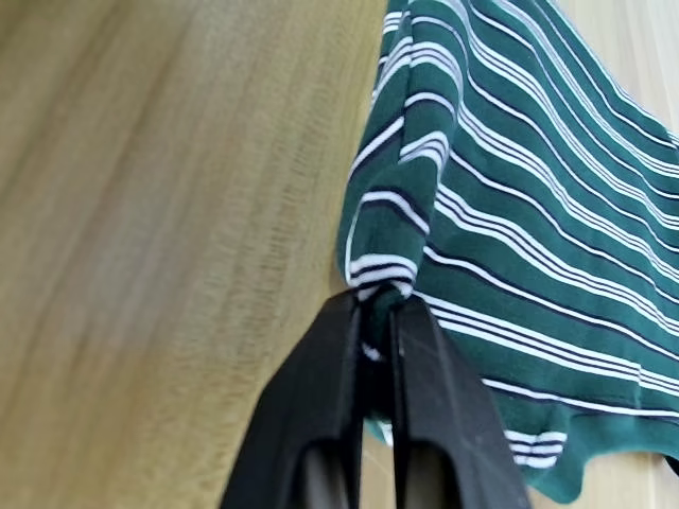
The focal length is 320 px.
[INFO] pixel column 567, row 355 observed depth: 16.7 centimeters
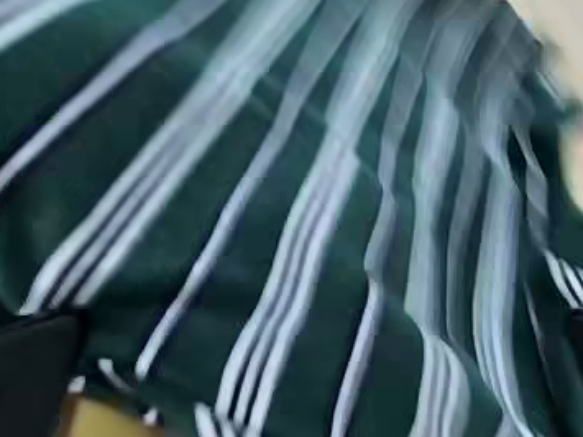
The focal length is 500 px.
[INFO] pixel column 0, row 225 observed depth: 8.6 centimeters
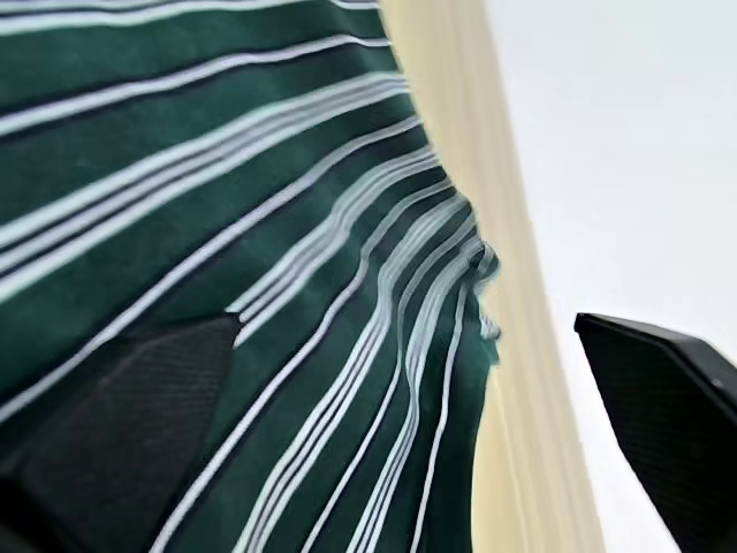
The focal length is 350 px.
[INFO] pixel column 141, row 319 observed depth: 9.3 centimeters
